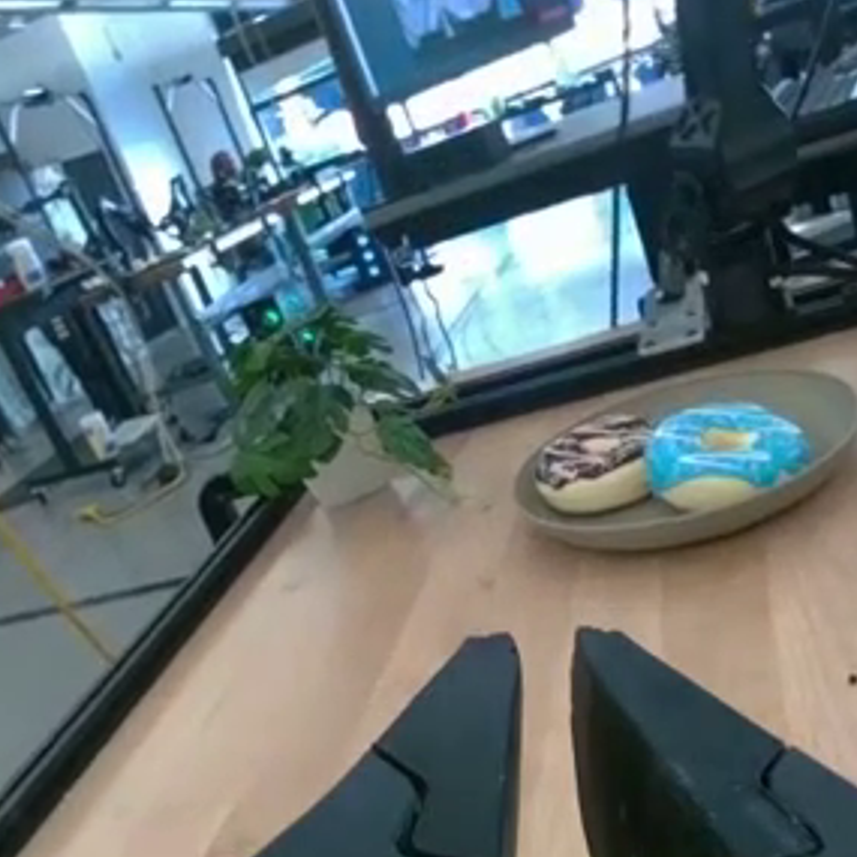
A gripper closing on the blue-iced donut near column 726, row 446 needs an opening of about 7.8 centimeters.
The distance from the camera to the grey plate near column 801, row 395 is 57.8 centimeters.
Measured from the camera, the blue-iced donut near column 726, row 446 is 49.7 centimeters away.
